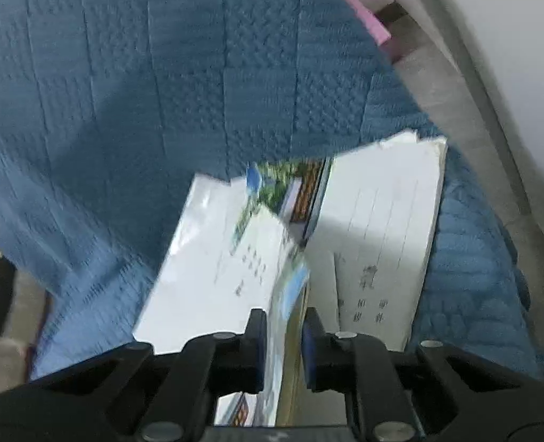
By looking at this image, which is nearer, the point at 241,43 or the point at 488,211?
the point at 488,211

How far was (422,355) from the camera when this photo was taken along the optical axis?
0.279 ft

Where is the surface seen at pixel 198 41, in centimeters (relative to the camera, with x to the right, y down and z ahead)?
(-5.5, -13.4, 27.3)

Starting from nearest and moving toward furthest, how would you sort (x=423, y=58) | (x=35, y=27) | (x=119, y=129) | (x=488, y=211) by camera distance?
(x=488, y=211) → (x=35, y=27) → (x=119, y=129) → (x=423, y=58)

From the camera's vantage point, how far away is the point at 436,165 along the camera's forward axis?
0.857 feet

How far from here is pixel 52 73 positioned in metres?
0.292

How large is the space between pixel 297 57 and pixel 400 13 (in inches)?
47.76

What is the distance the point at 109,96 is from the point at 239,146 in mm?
124

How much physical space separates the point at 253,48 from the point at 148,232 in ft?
0.768

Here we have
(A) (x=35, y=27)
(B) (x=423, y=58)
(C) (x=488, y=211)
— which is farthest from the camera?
(B) (x=423, y=58)

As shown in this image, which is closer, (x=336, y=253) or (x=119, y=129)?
(x=336, y=253)

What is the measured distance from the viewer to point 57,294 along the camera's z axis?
660 millimetres

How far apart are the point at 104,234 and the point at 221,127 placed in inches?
7.34

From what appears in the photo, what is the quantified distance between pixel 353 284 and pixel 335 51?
0.529 ft

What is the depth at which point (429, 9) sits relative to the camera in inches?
11.80

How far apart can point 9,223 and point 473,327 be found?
63.6cm

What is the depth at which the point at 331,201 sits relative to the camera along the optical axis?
0.311m

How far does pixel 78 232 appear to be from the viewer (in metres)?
0.517

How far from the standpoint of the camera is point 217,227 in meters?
0.387

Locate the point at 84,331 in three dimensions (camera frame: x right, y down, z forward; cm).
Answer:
(-28.1, 16.4, 53.3)

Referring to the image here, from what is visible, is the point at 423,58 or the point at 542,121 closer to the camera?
the point at 542,121

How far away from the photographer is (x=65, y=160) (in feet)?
1.159

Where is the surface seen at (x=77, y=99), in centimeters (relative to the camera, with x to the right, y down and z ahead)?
(-17.1, -10.7, 31.0)
